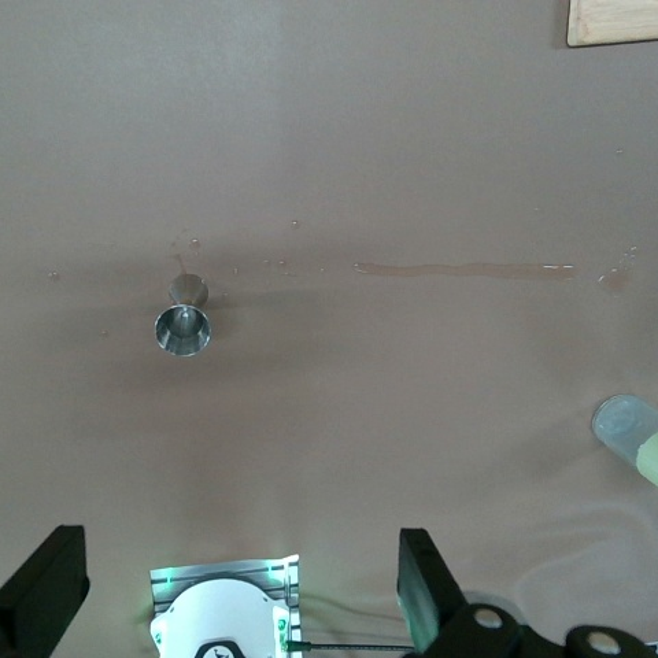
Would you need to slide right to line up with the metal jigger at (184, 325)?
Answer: no
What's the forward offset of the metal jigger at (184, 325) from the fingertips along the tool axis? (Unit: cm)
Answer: approximately 31.8 cm
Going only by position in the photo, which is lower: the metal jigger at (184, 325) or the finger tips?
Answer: the finger tips
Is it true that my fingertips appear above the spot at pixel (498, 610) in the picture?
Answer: yes
